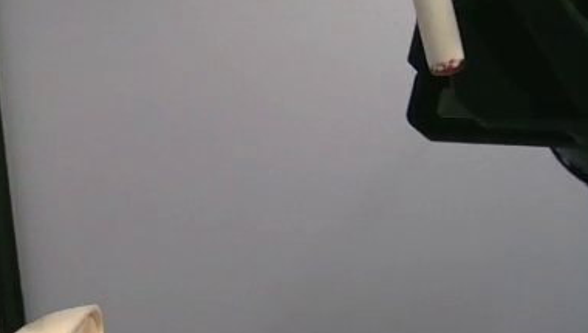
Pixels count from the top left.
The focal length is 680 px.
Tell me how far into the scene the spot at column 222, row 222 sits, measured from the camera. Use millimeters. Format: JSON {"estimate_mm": 767}
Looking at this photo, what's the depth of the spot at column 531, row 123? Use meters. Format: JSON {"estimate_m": 0.180}
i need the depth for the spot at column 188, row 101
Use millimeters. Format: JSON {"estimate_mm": 776}
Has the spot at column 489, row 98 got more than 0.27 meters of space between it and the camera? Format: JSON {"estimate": false}
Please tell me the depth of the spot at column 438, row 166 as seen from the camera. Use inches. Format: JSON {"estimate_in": 27.6}
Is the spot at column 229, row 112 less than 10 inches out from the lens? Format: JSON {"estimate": false}
